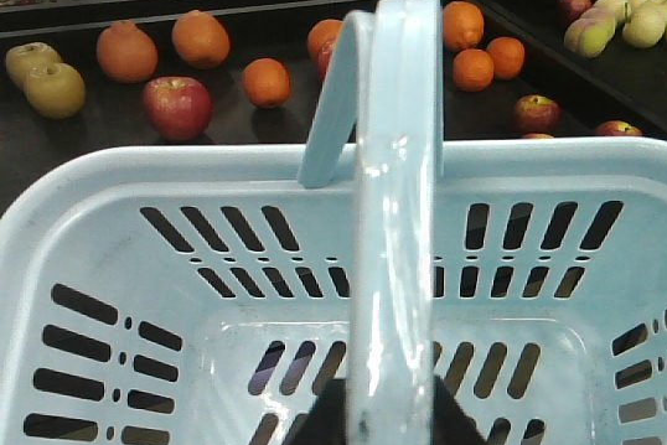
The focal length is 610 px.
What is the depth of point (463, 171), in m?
0.223
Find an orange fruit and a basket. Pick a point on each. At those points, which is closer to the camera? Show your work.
Orange fruit: pixel (200, 36), depth ~ 100.5 cm
Basket: pixel (610, 277), depth ~ 28.1 cm
Comparison: 28.1 < 100.5
Answer: basket
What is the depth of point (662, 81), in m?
1.156
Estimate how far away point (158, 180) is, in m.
0.231
